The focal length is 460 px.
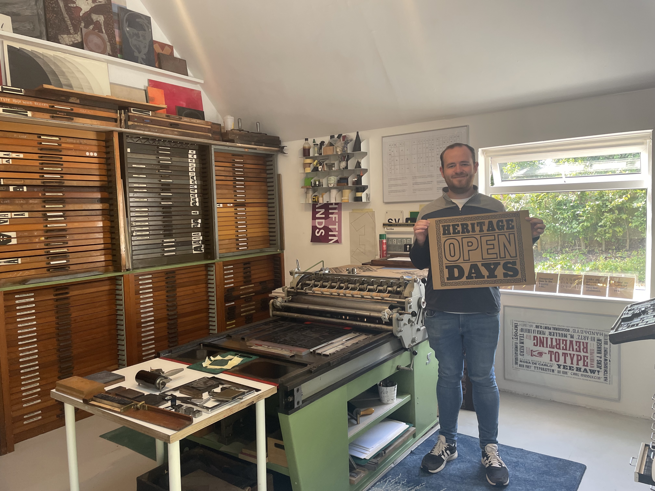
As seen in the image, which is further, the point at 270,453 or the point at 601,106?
the point at 601,106

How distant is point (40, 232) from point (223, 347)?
1.73m

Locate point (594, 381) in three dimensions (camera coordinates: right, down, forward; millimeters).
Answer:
(1937, 987, 3309)

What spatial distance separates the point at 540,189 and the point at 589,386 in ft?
5.00

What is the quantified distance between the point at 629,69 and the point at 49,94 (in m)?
3.80

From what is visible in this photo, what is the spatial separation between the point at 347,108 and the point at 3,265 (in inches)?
115

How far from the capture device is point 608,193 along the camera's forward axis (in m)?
3.38

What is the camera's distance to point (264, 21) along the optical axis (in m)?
3.62

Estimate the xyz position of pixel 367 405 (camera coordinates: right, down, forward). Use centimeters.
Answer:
(23, 93, 265)

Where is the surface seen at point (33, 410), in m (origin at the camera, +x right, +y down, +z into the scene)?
(-2.01, 1.13, 3.12)

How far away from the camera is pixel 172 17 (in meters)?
4.04

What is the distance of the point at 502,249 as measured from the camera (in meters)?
2.30

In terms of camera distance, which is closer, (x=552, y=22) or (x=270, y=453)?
(x=270, y=453)

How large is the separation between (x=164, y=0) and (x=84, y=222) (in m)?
2.04

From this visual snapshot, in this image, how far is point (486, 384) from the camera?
8.14 ft

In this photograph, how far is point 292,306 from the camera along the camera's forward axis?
2979 millimetres

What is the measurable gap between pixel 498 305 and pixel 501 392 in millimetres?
1602

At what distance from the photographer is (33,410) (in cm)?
313

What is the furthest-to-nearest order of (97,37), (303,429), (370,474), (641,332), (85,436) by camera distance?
(97,37)
(85,436)
(370,474)
(303,429)
(641,332)

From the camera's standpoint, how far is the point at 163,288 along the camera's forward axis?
3.87 metres

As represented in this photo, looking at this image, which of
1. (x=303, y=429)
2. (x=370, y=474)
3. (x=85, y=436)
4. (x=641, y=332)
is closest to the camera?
(x=641, y=332)

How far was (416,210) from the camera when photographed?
405 cm

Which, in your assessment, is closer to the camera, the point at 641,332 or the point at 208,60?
the point at 641,332
